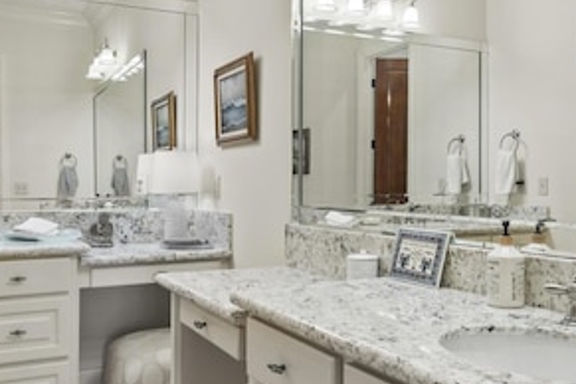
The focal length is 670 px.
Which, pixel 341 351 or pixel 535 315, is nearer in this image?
pixel 341 351

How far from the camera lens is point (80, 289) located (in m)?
3.21

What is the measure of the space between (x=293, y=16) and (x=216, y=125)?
3.03 ft

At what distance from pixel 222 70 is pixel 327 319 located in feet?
7.20

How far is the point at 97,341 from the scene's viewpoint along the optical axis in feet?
11.6

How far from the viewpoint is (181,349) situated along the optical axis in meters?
2.16

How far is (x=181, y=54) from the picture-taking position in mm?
3684

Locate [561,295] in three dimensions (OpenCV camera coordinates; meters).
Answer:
(0.59, 0.23, 1.44)

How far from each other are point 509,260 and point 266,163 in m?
1.54

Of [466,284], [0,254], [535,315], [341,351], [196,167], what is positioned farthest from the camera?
[196,167]

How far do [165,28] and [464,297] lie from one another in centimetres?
257

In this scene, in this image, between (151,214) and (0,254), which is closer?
(0,254)

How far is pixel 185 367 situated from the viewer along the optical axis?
2.17m

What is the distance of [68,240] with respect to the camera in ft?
10.1

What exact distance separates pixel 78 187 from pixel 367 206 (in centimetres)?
182

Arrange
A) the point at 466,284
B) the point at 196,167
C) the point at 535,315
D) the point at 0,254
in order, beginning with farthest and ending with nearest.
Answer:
the point at 196,167, the point at 0,254, the point at 466,284, the point at 535,315

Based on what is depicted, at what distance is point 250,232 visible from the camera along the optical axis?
303 centimetres

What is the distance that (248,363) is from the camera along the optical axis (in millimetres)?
1631

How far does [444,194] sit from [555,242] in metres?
0.43

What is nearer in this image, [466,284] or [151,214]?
[466,284]

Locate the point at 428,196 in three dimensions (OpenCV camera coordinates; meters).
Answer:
(0.41, 0.02, 1.98)

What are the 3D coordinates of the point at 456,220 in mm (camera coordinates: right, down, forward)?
(465, 83, 1859)

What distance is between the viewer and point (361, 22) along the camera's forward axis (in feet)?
7.66
